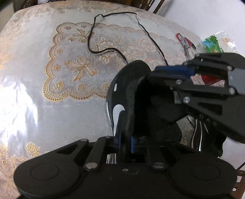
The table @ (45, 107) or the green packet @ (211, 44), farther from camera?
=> the green packet
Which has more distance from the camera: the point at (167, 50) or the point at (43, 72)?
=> the point at (167, 50)
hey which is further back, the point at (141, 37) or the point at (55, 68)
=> the point at (141, 37)
